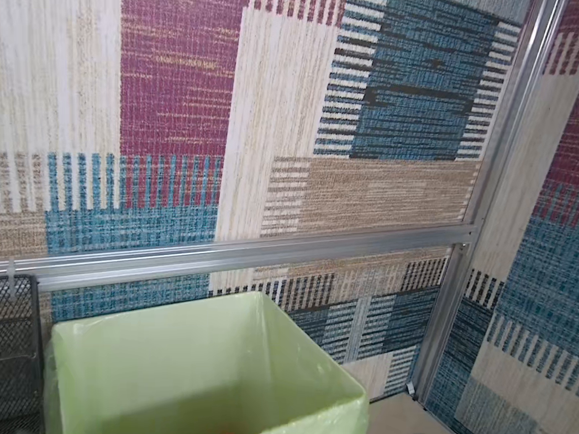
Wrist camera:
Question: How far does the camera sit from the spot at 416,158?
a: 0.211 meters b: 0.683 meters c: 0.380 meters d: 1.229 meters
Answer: b

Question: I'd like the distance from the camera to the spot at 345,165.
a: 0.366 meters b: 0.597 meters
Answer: b

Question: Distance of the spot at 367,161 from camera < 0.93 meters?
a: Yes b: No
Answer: a

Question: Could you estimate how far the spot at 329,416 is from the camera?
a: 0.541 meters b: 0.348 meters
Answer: b

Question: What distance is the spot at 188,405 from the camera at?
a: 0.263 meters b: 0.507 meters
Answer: b

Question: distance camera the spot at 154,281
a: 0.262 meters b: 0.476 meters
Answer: b

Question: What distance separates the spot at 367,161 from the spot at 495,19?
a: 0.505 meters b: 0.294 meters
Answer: b

